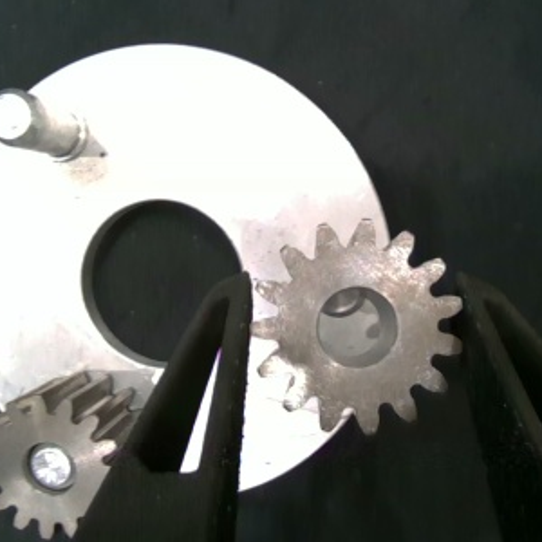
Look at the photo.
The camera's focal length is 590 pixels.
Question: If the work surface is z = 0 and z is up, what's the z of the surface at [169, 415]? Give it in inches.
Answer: 3.8

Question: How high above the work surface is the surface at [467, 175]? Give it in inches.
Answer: 0.0

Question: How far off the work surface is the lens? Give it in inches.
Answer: 7.0

